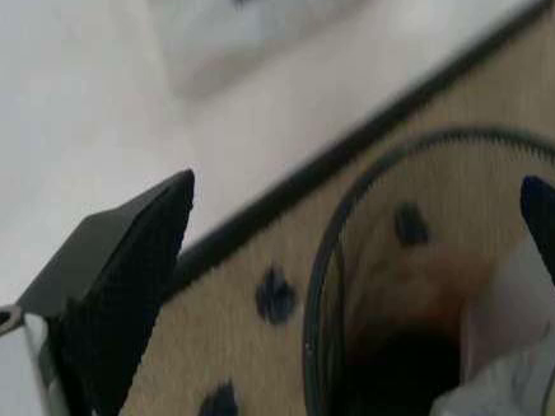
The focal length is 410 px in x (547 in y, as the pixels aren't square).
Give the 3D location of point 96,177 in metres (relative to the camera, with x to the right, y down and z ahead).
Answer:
(-0.156, -0.020, 0.378)

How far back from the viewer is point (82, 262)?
87mm

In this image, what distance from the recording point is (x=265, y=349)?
0.492 meters

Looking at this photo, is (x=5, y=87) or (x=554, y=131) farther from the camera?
(x=554, y=131)

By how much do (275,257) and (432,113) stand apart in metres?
0.279

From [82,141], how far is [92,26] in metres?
0.080

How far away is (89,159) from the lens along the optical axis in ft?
1.190

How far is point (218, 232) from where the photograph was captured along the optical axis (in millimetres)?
531

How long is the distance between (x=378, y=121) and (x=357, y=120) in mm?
35

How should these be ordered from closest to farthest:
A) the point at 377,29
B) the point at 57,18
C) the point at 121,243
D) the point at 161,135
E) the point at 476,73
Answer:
the point at 121,243, the point at 57,18, the point at 161,135, the point at 377,29, the point at 476,73

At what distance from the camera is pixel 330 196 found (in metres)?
0.558

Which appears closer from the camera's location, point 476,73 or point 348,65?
point 348,65

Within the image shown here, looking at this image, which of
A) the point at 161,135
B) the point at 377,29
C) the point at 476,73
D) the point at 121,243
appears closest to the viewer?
the point at 121,243

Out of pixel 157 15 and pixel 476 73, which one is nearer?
pixel 157 15

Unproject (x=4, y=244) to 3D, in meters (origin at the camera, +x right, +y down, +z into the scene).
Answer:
(-0.222, 0.022, 0.366)

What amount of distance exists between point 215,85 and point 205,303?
0.214 m

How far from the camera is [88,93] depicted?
325 millimetres

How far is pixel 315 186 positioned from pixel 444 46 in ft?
0.851

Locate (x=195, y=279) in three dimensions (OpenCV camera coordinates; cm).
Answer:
(-9.9, 6.6, 53.0)

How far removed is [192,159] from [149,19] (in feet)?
0.514

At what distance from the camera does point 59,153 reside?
0.342 meters

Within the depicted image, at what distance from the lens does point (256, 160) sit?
501 millimetres

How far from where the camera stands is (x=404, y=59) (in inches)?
21.93
